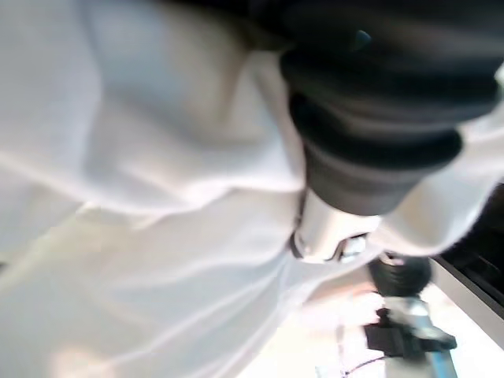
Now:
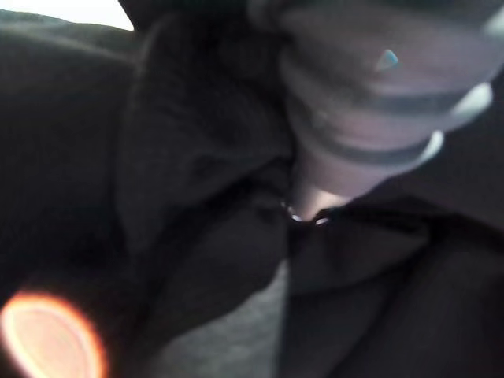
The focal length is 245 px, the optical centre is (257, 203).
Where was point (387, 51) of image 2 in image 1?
moved
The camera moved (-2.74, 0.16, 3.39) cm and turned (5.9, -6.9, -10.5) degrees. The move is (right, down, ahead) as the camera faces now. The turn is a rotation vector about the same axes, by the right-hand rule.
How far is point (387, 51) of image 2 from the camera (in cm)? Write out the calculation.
In image 1: it moved, so can't triangulate
Depth ≈ 6.5 cm
